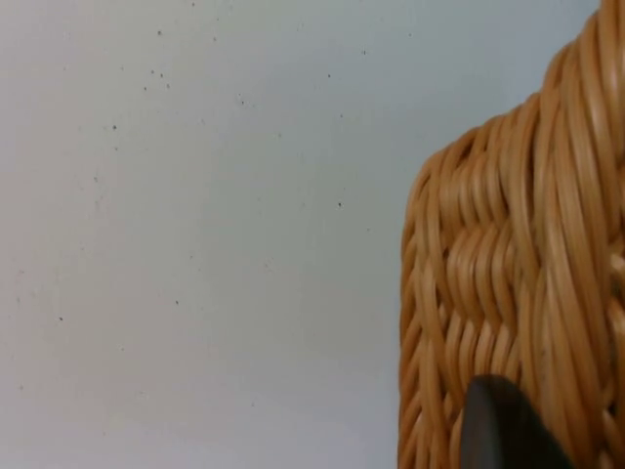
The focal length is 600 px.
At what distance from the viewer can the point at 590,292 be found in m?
0.11

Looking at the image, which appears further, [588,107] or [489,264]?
[489,264]

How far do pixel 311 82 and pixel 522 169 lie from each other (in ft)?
0.75

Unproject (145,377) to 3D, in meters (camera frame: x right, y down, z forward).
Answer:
(-0.076, 0.059, 0.268)

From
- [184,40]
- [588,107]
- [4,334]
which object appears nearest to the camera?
[588,107]

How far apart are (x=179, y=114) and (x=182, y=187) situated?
35 mm

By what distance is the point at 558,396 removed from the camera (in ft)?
0.36

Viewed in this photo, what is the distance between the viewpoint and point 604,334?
0.11 metres

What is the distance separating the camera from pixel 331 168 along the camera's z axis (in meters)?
0.33

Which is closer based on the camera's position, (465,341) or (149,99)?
(465,341)

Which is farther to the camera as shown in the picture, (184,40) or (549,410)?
(184,40)

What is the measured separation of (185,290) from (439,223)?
0.16m

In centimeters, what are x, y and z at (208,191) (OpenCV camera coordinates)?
(-5.3, -2.6, 29.2)

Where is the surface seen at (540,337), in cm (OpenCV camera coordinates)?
(4.2, 1.7, 11.4)

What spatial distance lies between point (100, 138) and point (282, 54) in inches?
4.43

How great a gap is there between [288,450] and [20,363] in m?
0.14

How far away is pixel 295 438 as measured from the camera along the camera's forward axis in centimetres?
30.9

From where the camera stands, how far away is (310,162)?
1.072 feet

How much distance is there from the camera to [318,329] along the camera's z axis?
0.32m

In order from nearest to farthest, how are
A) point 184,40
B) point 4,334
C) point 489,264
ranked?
point 489,264 → point 4,334 → point 184,40

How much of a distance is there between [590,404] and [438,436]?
4.5cm

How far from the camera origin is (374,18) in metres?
0.37

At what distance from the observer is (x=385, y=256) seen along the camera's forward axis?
0.35 m
